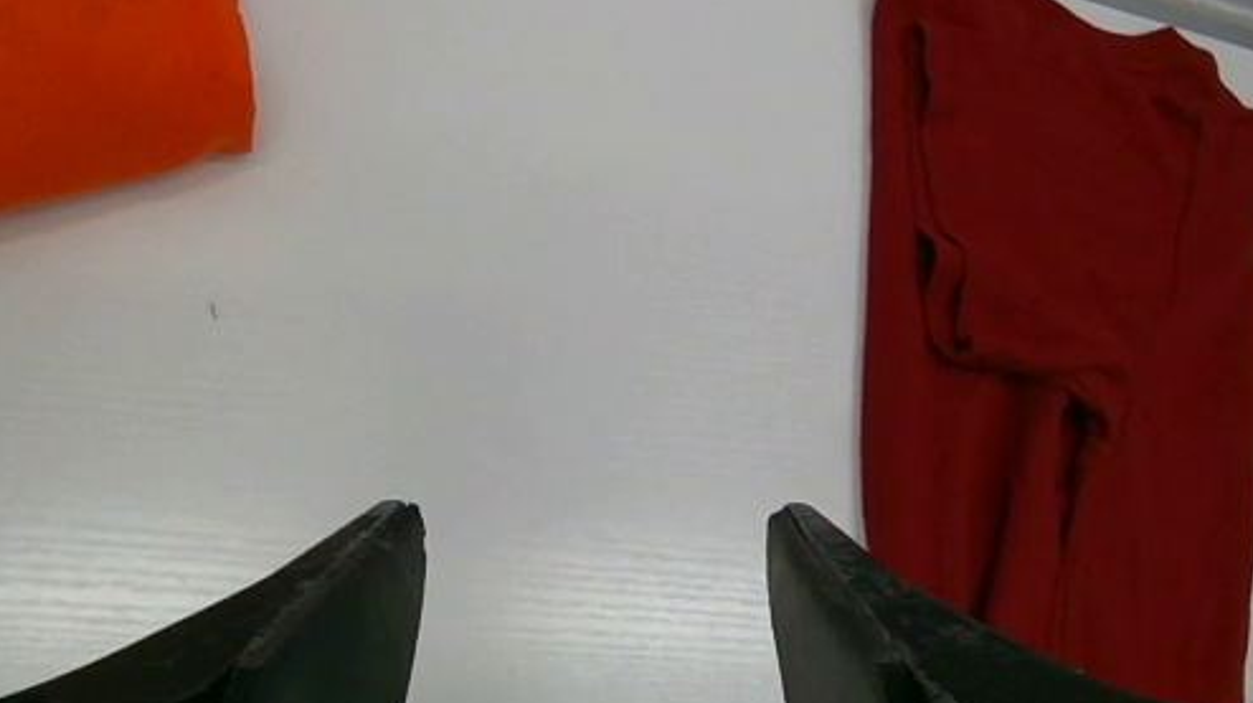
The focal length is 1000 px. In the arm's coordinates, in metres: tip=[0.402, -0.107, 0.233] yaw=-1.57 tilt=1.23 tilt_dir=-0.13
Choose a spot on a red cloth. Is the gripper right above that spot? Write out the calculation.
Red cloth: pixel (1076, 194)
Spot straight below the gripper: (405, 640)
Offset right in the picture ≈ 0.314 m
Offset up in the picture ≈ 0.225 m
Picture right, in the arm's axes = (cos(yaw), sin(yaw)) = (cos(-1.57), sin(-1.57)) = (0.001, -1.000)
Picture up, in the arm's axes = (-sin(yaw), cos(yaw)) = (1.000, 0.001)
Move = offset right * picture right + offset up * picture up = 0.314 * (0.001, -1.000) + 0.225 * (1.000, 0.001) = (0.225, -0.314) m
New position = tip + move = (0.402, -0.107) + (0.225, -0.314) = (0.627, -0.421) m
Distance to move = sqrt(0.225^2 + (-0.314)^2) = 0.386 m
Lined up (within 0.02 m)? 0.386 >= 0.02, so no
